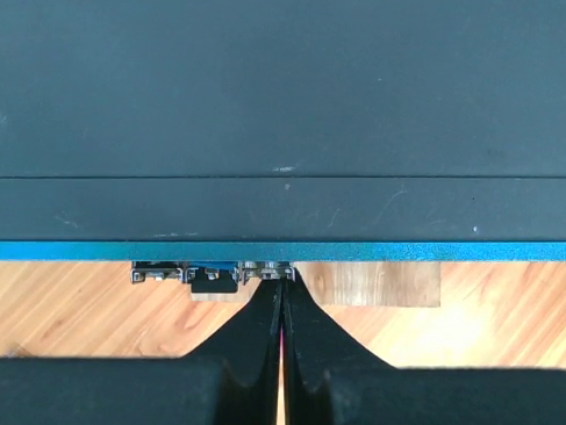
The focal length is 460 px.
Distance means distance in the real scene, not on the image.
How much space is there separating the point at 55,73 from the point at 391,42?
3.33 inches

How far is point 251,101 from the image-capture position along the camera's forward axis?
0.368ft

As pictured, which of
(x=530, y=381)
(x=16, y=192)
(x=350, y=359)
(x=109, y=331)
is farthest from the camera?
(x=109, y=331)

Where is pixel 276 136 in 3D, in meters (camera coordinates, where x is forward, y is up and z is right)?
(0.111, 0.019, -0.002)

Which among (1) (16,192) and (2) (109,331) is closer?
(1) (16,192)

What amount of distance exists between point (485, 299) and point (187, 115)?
38.0 cm

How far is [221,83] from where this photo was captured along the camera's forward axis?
0.113 meters

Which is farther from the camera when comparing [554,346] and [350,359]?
[554,346]

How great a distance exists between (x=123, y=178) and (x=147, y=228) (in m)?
0.014

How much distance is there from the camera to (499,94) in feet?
0.367

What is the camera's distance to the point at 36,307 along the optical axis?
1.336ft

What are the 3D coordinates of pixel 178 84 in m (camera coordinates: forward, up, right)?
(0.113, 0.032, -0.026)

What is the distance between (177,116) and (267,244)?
0.039 meters

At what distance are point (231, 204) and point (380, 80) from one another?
0.157 feet

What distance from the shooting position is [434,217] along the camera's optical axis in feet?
0.357

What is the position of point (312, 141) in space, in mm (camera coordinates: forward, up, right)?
(111, 17, 7)

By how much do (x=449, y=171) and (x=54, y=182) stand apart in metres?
0.096

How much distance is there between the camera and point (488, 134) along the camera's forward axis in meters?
0.111

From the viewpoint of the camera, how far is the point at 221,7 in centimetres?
11.4

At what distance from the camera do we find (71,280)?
41.1 centimetres

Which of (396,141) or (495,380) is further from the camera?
(396,141)

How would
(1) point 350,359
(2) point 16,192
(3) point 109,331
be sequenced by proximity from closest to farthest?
(1) point 350,359, (2) point 16,192, (3) point 109,331

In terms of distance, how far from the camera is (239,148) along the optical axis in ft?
0.365
